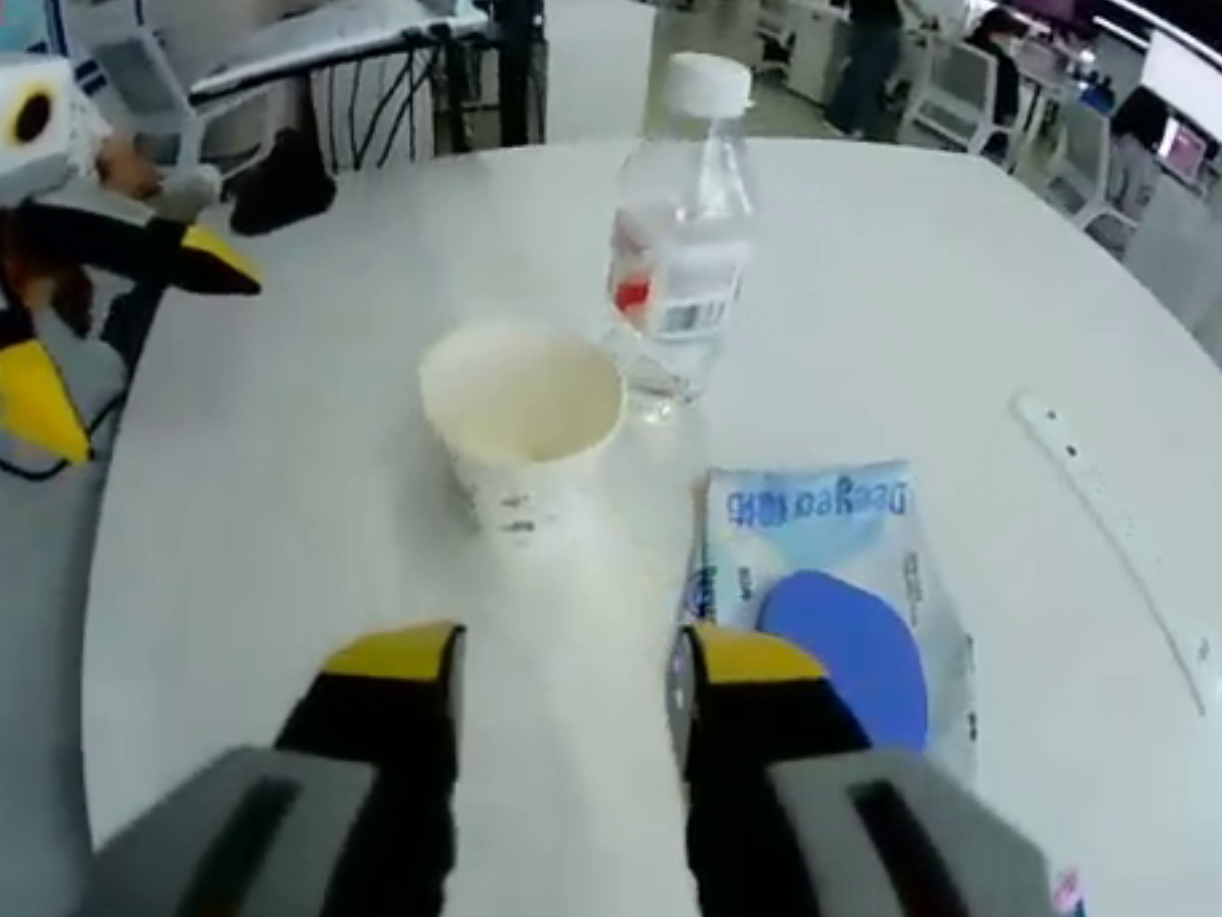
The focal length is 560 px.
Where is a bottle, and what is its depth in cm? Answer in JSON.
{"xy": [687, 207], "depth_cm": 20.1}
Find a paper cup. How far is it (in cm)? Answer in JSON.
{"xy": [521, 400], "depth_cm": 22.3}
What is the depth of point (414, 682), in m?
0.084
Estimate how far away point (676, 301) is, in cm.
22.6
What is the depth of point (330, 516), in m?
0.240
